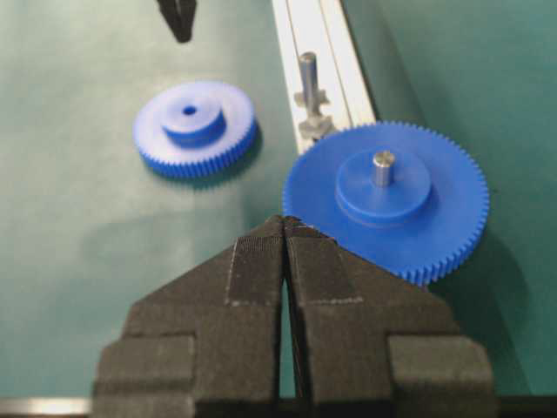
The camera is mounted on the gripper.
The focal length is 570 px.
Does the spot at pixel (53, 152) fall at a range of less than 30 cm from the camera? No
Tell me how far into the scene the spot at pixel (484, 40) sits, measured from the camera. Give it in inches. Roughly 19.4 in
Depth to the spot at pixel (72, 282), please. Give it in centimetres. Roughly 38.4 cm
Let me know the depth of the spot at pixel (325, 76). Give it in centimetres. Roughly 46.3 cm
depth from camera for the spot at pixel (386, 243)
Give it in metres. Roughly 0.316 m
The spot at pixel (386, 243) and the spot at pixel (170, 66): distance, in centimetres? Roughly 30.5 cm
